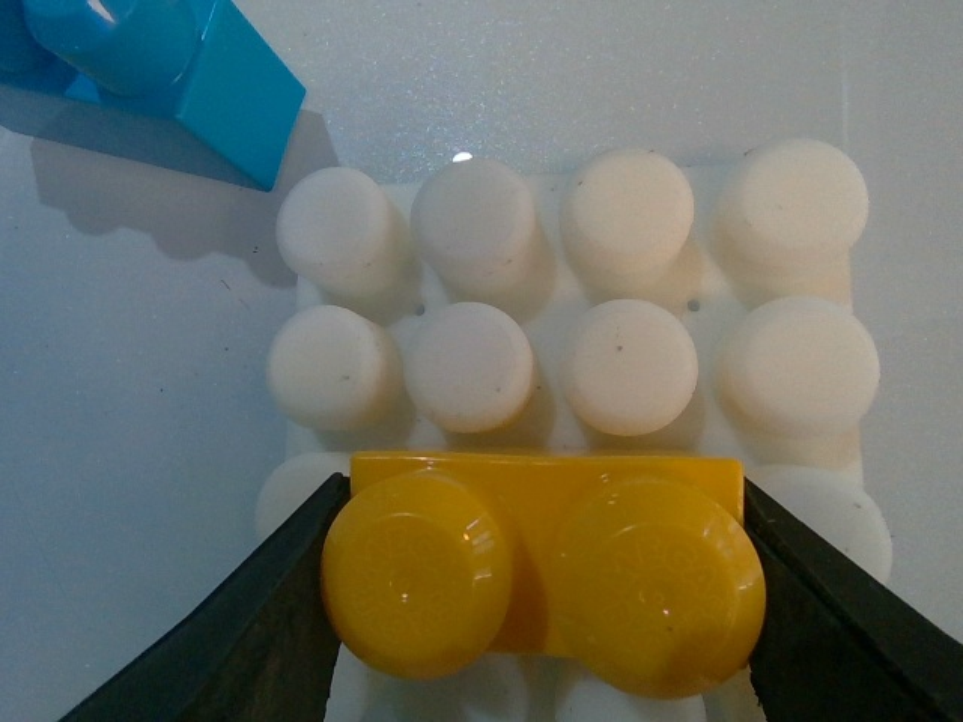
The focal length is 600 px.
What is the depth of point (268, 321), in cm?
15.9
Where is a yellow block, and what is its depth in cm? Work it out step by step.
Location: (617, 563)
Edge pixels: (322, 570), (761, 578)
Size in pixels = sqrt((761 - 322)^2 + (578 - 570)^2) = 439 px
Actual size: about 5.6 cm
Depth = focal length * actual size / size in pixels = 600 * 5.6 / 439 = 7.7 cm
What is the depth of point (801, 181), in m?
0.11
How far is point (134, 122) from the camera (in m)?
0.13
